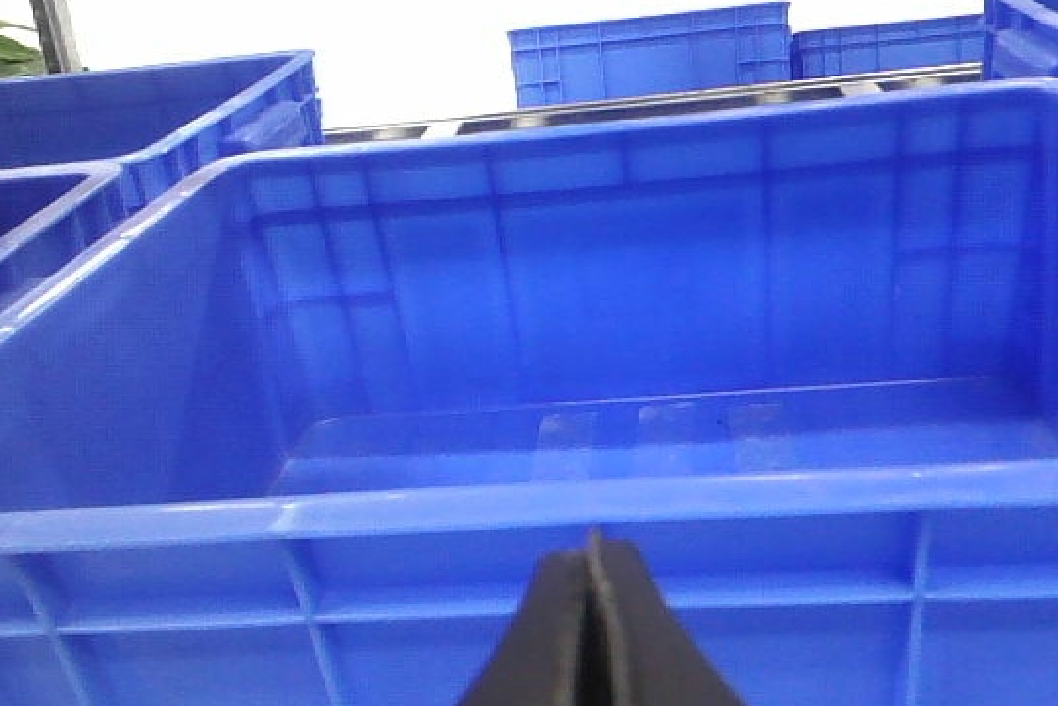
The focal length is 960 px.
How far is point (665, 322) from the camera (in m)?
0.513
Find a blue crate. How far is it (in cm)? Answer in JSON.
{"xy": [700, 50], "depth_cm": 138.0}
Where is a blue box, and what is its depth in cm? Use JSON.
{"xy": [273, 104], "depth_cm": 68.7}
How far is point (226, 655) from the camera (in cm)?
23.1
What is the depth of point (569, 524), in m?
0.201
